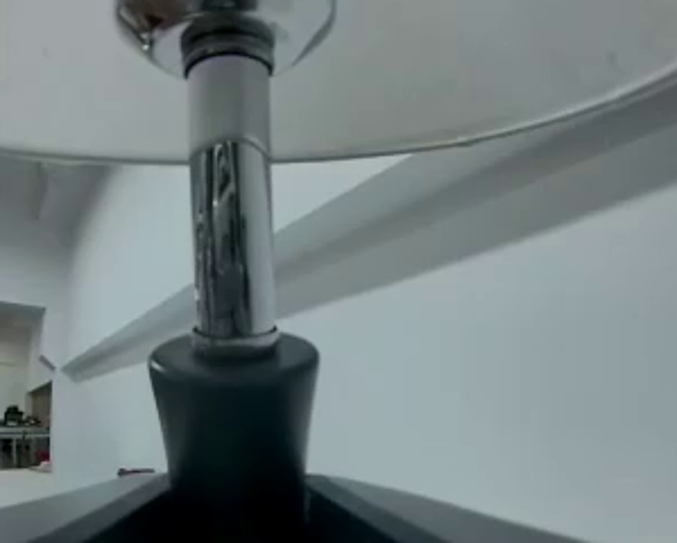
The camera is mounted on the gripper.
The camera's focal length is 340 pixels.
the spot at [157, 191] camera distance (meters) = 1.36
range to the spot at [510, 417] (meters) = 0.55
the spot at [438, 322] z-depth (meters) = 0.67
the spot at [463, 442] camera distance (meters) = 0.58
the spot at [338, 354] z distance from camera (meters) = 0.80
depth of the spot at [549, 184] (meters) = 0.59
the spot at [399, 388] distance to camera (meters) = 0.69
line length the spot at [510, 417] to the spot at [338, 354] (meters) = 0.39
